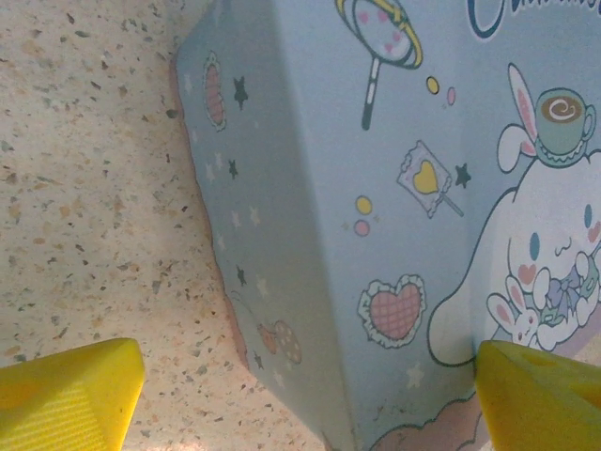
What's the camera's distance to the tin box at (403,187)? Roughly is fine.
7 centimetres
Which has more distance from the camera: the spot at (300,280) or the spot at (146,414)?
the spot at (146,414)
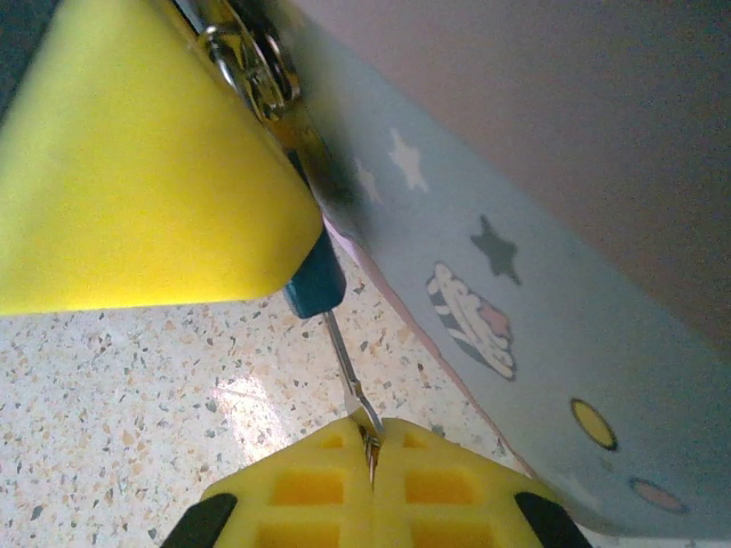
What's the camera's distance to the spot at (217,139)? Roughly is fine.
5 centimetres
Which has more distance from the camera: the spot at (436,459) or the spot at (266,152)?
the spot at (436,459)
